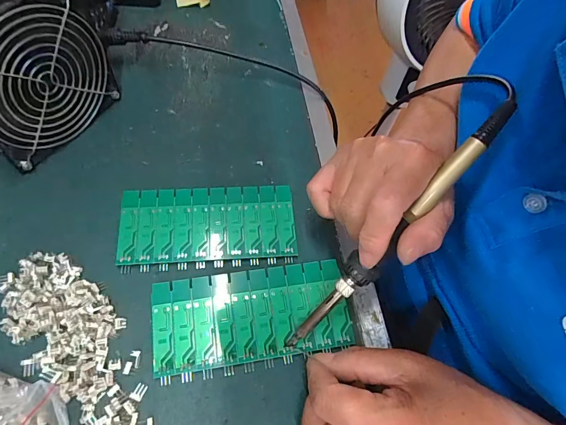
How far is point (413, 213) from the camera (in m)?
0.227
